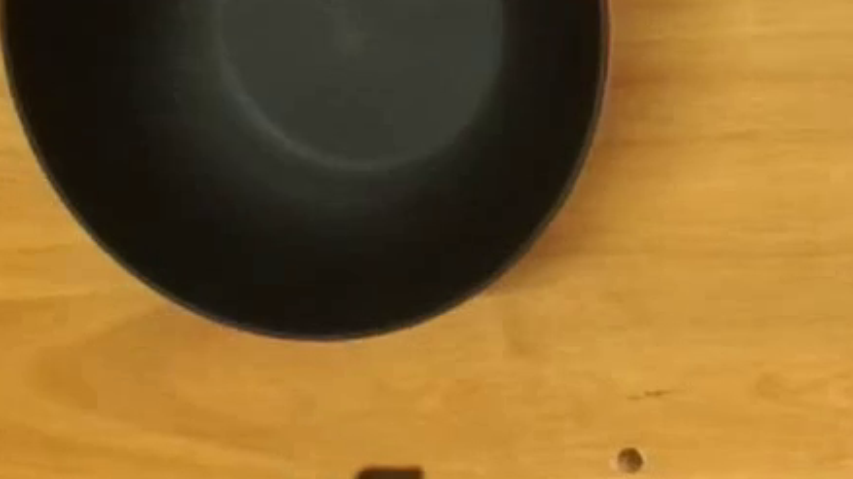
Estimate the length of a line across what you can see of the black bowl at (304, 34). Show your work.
Real size ≈ 17.8 cm
Opposite edges: (0, 16), (604, 16)
Size in pixels = 604 − 0 = 604 px
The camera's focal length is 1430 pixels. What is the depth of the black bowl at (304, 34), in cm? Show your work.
Depth = focal length × real size ÷ size in pixels = 1430 × 17.8 ÷ 604 = 42.1 cm
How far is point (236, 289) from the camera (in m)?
0.453
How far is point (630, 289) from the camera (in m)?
0.486
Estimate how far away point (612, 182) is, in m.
0.474
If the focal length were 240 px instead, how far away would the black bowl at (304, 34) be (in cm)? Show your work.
Depth = focal length × real size ÷ size in pixels = 240 × 17.8 ÷ 604 = 7.1 cm
